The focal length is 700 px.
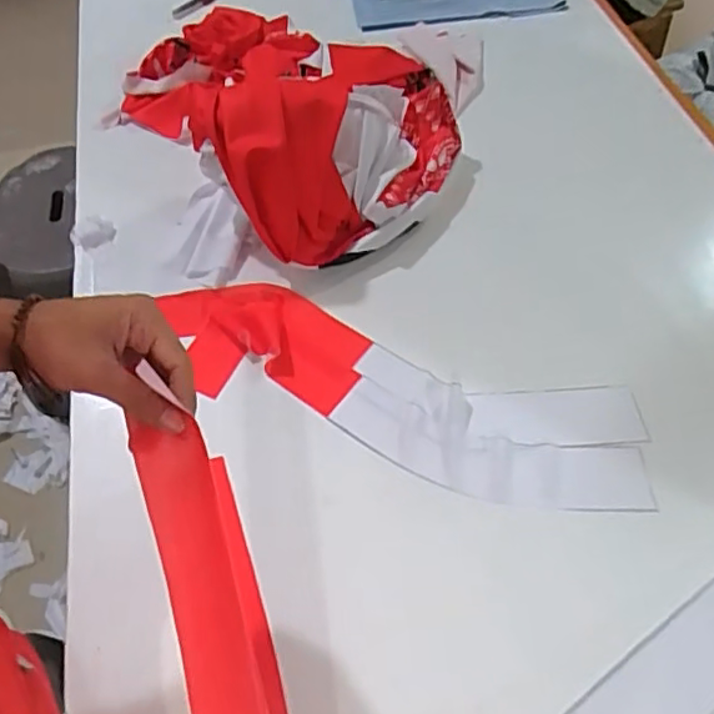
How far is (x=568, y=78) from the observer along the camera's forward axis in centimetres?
90.2

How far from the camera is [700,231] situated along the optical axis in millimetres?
797

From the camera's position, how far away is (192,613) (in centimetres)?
44.6

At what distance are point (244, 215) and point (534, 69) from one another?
45.0 cm

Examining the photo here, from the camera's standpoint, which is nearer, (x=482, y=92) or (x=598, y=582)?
(x=598, y=582)

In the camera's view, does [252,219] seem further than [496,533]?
Yes

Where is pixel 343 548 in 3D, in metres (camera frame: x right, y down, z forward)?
(-0.013, 0.163, 0.607)

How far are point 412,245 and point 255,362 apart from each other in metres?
0.22

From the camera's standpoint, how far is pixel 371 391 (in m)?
0.69

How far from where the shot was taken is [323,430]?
0.67 m

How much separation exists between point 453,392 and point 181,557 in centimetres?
32.4

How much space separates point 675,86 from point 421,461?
0.88m

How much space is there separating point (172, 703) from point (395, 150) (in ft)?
1.83

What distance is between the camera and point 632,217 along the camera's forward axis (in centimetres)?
81.5

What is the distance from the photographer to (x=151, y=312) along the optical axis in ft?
1.43

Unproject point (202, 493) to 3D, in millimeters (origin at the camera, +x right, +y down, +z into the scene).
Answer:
(-97, 85, 433)

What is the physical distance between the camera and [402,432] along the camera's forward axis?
0.66 metres

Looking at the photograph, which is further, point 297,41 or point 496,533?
point 297,41

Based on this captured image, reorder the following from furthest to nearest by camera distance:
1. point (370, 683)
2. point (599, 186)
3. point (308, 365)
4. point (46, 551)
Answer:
point (46, 551)
point (599, 186)
point (308, 365)
point (370, 683)

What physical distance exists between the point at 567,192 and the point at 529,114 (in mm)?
130

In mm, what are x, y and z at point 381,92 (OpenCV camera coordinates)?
(27, -300, 783)

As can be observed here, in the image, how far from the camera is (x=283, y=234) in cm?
73.1

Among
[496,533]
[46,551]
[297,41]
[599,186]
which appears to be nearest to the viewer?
[496,533]
